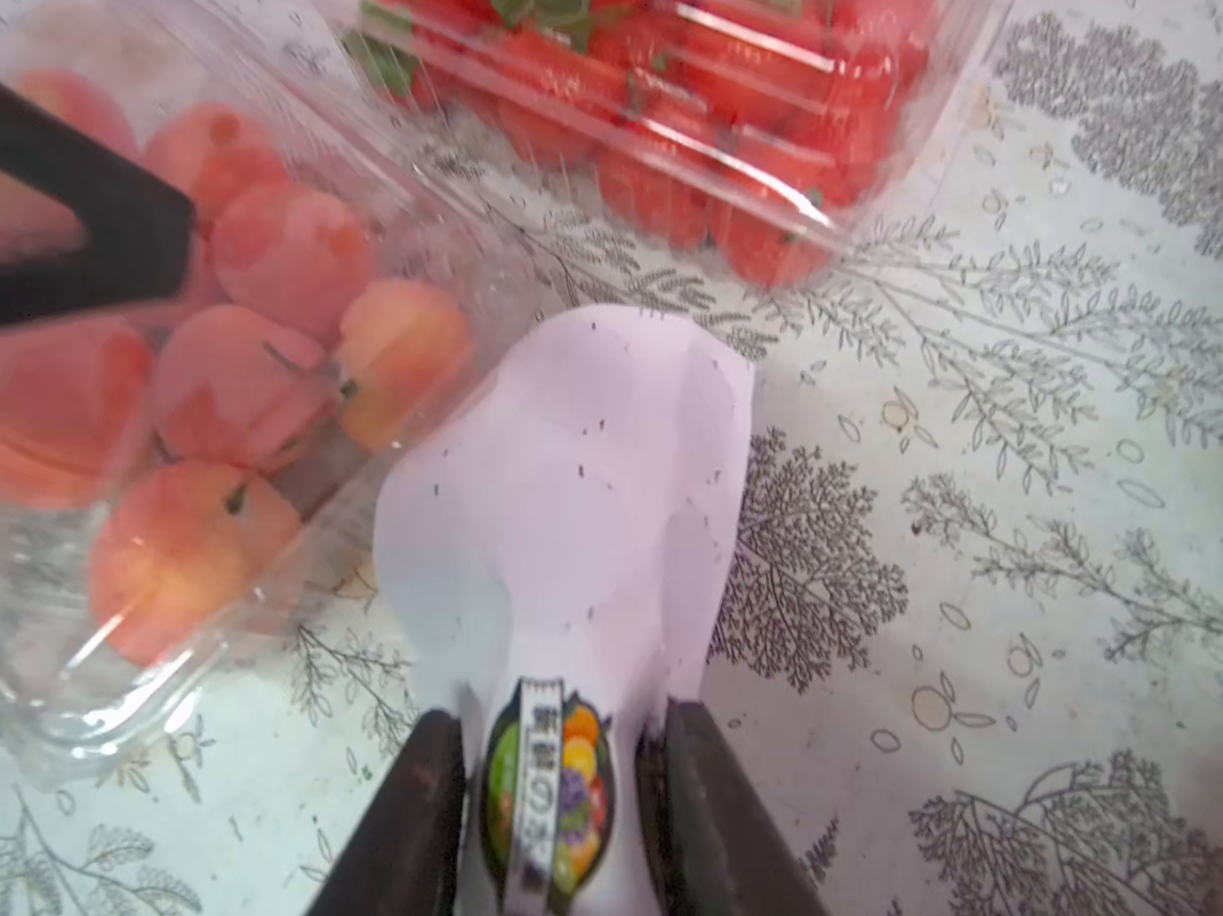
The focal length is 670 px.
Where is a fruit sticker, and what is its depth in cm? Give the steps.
Location: (546, 785)
Endpoints: (477, 799), (611, 810)
Apparent size = sqrt((611 - 477)^2 + (810 - 799)^2) = 134 px
Actual size ≈ 1.5 cm
Distance from the camera = focal length * actual size / apparent size = 670 * 1.5 / 134 = 7.5 cm
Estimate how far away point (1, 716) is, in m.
0.18
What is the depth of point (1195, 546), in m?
0.18
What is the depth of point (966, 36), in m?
0.25
